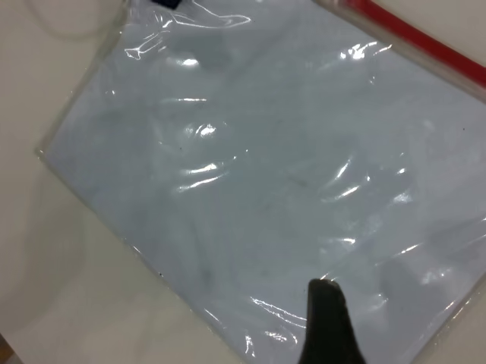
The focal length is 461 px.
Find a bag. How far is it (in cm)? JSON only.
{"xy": [266, 175], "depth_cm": 31.0}
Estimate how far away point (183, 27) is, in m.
0.35
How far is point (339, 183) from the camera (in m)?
0.29
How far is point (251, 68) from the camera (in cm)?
32.4
